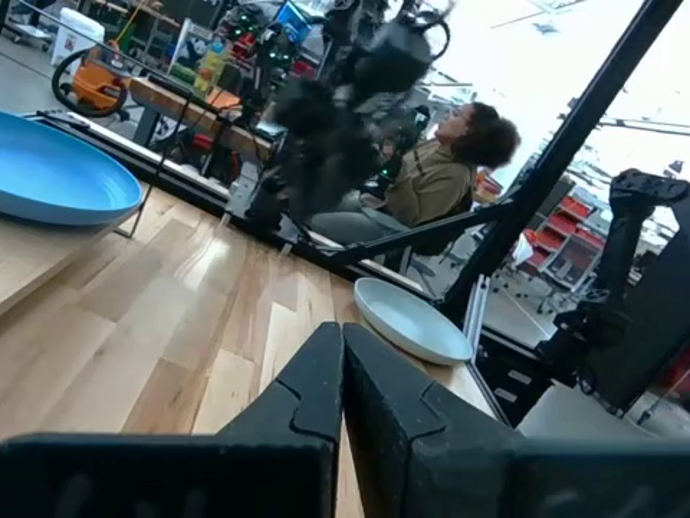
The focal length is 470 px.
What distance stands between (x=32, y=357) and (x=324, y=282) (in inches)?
17.96

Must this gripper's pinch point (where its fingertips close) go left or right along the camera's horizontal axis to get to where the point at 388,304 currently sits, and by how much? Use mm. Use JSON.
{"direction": "right", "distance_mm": 68}

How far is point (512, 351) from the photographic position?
0.866 metres

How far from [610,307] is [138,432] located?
0.814 meters

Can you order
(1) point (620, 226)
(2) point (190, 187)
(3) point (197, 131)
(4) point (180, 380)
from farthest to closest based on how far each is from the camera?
(3) point (197, 131), (1) point (620, 226), (2) point (190, 187), (4) point (180, 380)

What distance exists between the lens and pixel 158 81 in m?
1.748

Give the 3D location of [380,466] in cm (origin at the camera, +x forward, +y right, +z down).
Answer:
(7.4, 0.5, 3.3)

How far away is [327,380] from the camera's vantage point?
2.92 inches

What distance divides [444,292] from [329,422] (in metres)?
0.823

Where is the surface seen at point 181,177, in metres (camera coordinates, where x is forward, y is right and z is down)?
(0.770, -0.278, -0.138)

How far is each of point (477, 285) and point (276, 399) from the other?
2.535 feet

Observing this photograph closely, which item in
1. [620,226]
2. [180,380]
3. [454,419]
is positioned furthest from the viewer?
[620,226]

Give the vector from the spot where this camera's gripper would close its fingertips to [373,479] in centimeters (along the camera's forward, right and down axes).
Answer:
(-3.1, 0.4, 1.7)

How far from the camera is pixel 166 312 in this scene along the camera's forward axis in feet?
1.413

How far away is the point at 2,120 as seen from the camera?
0.427m

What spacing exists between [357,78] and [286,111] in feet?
0.291

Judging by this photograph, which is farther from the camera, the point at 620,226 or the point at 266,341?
the point at 620,226

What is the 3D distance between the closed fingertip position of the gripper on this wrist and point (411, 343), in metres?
0.531

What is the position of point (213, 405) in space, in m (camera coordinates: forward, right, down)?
(0.356, -0.104, 0.114)

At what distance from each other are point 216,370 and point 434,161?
165.2 cm

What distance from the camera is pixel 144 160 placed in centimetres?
75.1

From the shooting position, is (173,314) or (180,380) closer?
(180,380)

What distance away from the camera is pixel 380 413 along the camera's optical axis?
0.237 ft

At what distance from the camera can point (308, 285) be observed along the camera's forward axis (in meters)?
0.678

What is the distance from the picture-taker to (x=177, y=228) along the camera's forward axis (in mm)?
621

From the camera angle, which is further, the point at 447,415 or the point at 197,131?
the point at 197,131

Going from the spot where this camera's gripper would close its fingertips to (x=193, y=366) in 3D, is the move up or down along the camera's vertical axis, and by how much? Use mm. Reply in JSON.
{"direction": "down", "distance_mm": 71}
